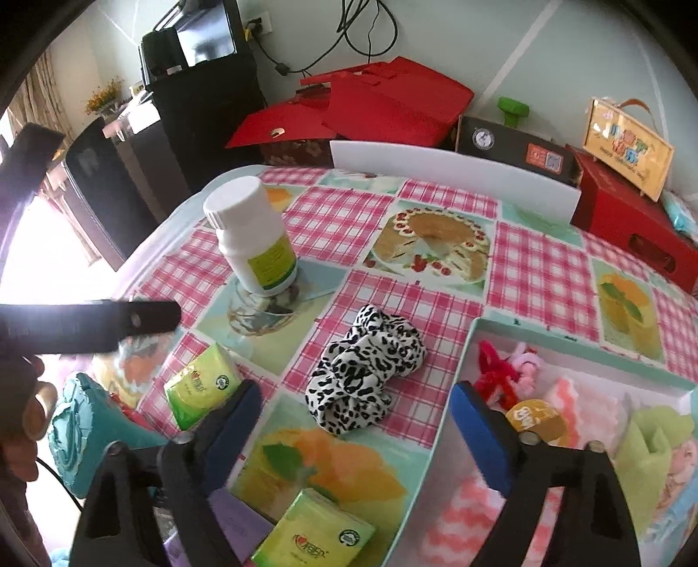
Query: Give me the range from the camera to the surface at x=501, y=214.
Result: 26.7cm
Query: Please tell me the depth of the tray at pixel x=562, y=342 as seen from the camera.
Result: 14.4cm
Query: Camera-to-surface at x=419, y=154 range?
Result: 34.1cm
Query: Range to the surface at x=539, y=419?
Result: 11.7cm
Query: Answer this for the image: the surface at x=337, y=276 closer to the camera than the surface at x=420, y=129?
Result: yep
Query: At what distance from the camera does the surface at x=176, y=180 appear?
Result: 57.8cm
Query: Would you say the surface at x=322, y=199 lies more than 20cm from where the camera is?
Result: yep
